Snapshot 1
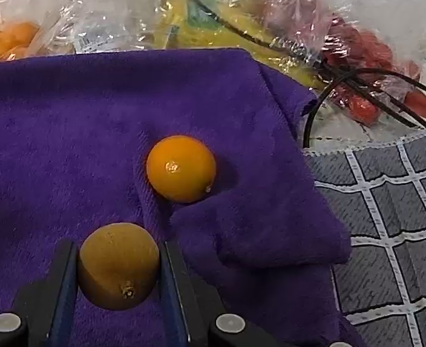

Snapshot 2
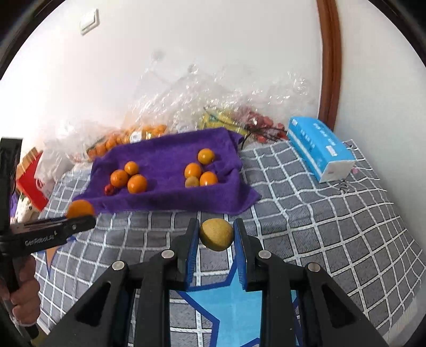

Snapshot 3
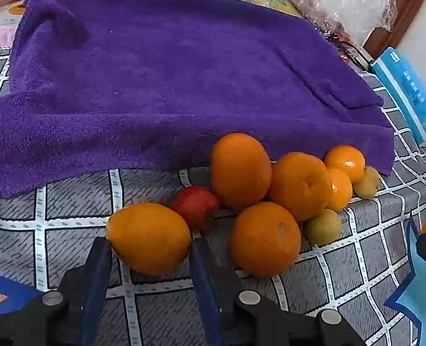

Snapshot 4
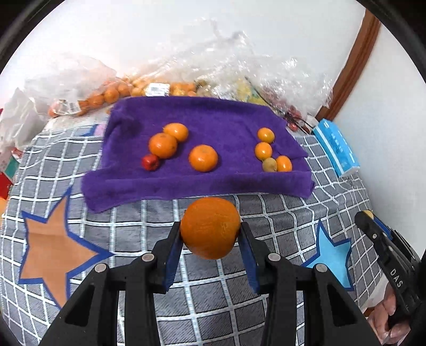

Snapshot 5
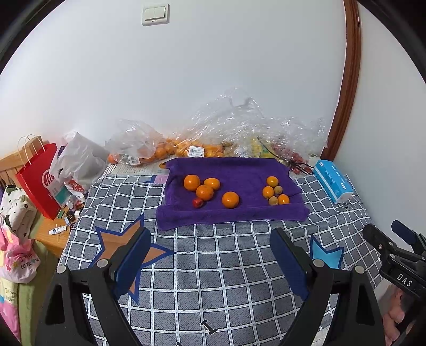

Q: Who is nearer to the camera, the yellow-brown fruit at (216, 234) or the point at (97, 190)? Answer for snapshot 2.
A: The yellow-brown fruit at (216, 234)
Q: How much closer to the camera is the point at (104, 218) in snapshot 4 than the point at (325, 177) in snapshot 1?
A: 0.042 m
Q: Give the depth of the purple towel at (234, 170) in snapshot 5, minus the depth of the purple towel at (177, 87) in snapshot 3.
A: 0.296 m
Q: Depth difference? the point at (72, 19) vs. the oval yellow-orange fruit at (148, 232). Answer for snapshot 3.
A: 0.084 m
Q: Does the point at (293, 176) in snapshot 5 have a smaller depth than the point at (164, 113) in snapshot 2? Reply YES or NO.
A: NO
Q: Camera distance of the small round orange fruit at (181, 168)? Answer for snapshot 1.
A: 0.176 m
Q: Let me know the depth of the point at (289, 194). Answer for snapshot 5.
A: 0.420 m
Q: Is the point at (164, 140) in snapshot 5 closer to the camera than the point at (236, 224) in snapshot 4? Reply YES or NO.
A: NO
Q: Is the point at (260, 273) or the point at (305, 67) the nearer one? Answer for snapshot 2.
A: The point at (260, 273)
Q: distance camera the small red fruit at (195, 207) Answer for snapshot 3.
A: 0.142 m
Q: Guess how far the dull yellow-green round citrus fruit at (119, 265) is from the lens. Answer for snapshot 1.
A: 0.104 m
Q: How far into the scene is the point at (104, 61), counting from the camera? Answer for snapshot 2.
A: 0.340 m
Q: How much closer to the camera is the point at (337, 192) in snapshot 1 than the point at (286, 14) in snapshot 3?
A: 0.125 m
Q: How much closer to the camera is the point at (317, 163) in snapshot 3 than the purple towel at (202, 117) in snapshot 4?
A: 0.153 m
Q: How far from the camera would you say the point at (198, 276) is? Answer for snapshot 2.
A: 0.183 m
